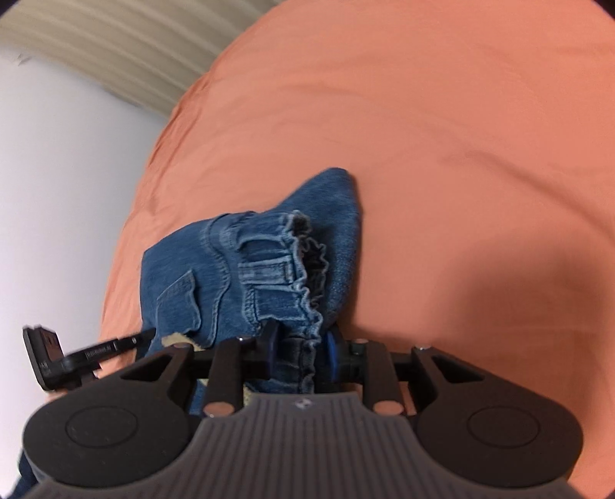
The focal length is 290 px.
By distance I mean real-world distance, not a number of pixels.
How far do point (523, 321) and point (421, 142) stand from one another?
0.11m

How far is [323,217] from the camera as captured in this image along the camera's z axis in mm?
150

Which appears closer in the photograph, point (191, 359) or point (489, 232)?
point (191, 359)

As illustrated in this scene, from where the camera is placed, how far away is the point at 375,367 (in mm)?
78

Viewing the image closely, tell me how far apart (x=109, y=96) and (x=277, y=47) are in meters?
1.29

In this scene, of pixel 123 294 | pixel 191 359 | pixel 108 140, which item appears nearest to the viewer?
pixel 191 359

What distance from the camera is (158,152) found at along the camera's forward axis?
63.2cm

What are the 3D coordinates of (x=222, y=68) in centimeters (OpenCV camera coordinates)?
(-18.7, -40.6, 48.9)

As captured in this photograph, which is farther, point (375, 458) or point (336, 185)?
point (336, 185)

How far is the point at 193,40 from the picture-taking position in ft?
2.61

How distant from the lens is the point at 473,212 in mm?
114

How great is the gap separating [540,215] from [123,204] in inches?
53.57

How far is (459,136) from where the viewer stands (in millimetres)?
126

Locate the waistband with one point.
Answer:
[303, 276]

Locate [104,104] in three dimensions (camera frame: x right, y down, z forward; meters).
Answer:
(-1.032, -0.771, 0.995)

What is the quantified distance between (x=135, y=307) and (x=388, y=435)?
45.7 cm

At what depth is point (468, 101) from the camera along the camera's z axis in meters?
0.13

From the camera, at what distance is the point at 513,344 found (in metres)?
0.09
